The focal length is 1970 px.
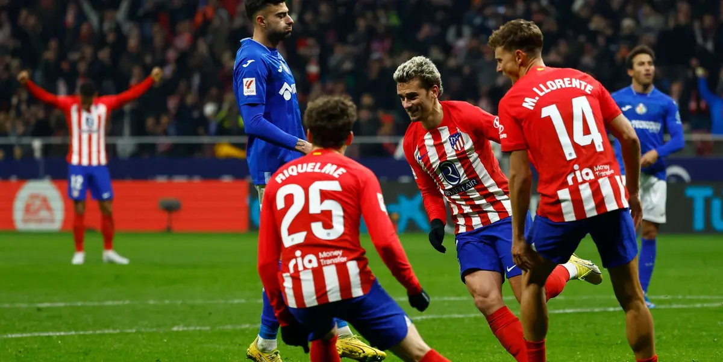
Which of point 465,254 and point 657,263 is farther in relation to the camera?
point 657,263

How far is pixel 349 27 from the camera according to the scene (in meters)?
47.8

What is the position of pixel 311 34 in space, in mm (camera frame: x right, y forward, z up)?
(-1184, 46312, 3438)

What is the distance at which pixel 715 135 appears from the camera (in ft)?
122

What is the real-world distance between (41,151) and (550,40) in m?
11.3

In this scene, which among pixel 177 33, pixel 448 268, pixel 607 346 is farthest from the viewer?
pixel 177 33

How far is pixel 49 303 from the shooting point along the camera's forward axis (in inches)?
797

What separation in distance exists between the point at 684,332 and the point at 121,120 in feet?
96.6

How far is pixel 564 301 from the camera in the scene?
19.9 m

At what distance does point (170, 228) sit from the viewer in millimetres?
39844

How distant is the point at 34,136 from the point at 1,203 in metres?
4.34

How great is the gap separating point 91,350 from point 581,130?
5495 millimetres

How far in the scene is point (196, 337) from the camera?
1592 cm

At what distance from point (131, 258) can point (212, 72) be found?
16.5 meters

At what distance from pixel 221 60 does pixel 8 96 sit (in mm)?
5090

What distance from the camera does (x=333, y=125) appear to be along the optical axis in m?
9.70

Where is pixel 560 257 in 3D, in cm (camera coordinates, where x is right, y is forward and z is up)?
(110, 1087, -42)

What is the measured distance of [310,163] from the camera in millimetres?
9570

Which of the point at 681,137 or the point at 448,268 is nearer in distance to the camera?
the point at 681,137

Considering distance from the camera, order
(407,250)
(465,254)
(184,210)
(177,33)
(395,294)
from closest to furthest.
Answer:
(465,254) < (395,294) < (407,250) < (184,210) < (177,33)

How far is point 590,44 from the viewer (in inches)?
1682

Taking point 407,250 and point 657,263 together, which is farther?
point 407,250

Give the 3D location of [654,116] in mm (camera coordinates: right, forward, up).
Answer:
(3000, 20187, 664)
